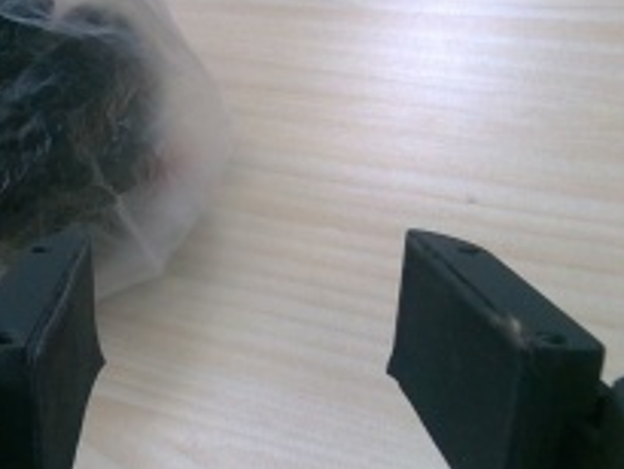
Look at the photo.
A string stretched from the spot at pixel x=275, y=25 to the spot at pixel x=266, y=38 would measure 1 centimeter.
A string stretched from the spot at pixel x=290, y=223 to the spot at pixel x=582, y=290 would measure 10 centimeters.
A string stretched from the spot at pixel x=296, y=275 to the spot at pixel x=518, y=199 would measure 8 centimeters.
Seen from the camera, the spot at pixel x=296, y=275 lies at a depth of 24 centimeters.
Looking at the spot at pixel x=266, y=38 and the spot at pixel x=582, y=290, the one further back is the spot at pixel x=266, y=38.
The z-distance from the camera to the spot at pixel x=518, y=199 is 26 centimeters.
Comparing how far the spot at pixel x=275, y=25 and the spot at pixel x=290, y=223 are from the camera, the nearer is the spot at pixel x=290, y=223.
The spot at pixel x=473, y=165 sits 27 centimeters from the camera.
